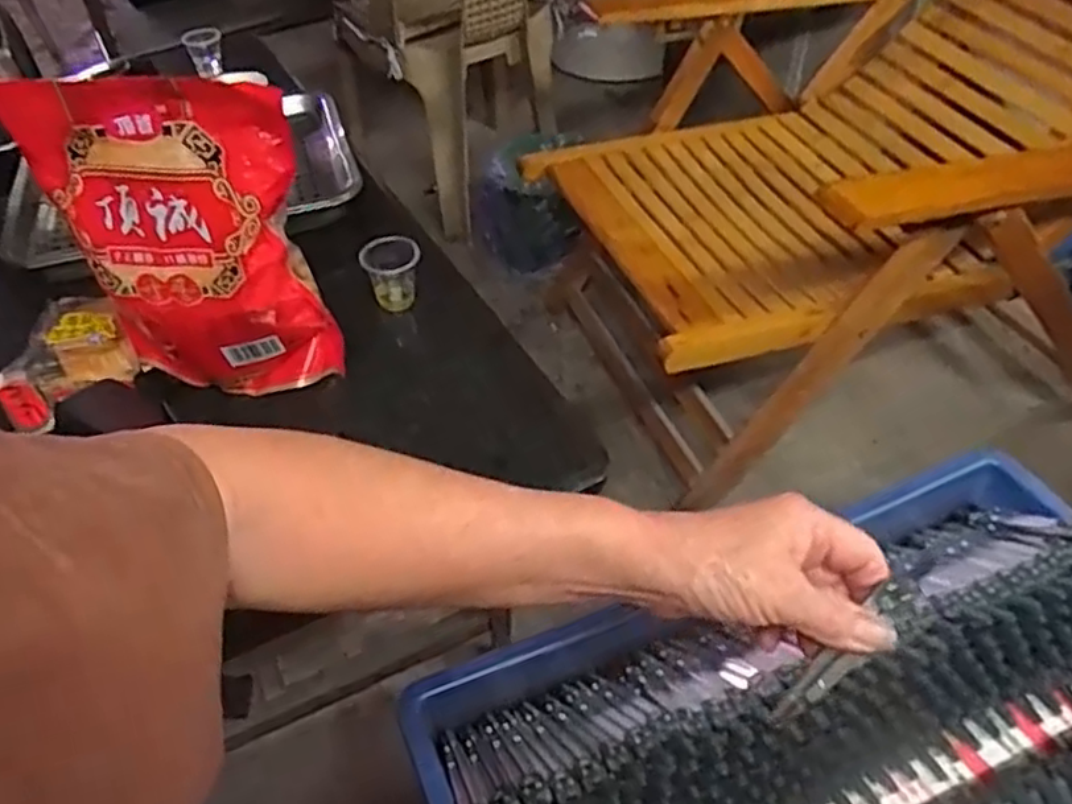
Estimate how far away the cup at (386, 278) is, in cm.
76.4
